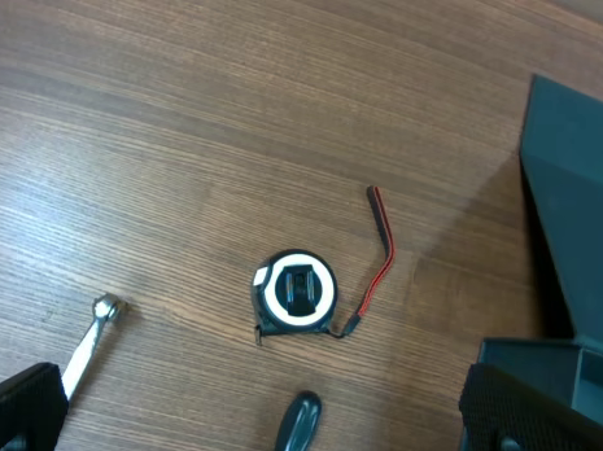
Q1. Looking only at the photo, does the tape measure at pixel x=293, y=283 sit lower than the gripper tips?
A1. no

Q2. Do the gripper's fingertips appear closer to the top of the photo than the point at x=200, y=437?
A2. yes

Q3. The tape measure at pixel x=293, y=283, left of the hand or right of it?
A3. right

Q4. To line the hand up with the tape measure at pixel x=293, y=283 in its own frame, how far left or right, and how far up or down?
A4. 0.7 inches right, 2.8 inches down

